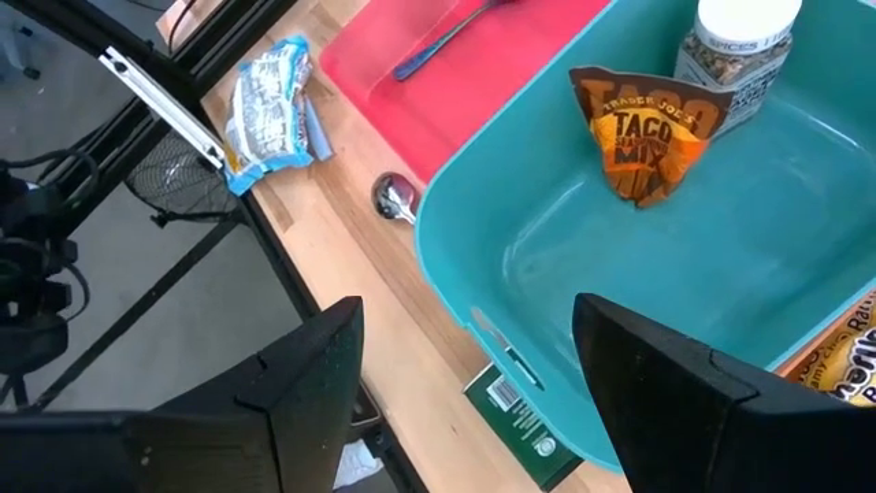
If the camera had to face the spice jar squarely, which way would it rotate, left or right?
right

To separate the spice jar from the gripper, is it good advice to move the spice jar toward the camera image's right?
yes

Suppose the image is cut in two down the middle and only the right piece is saved. Is the orange snack packet located at x=654, y=115 in the saved piece?
yes

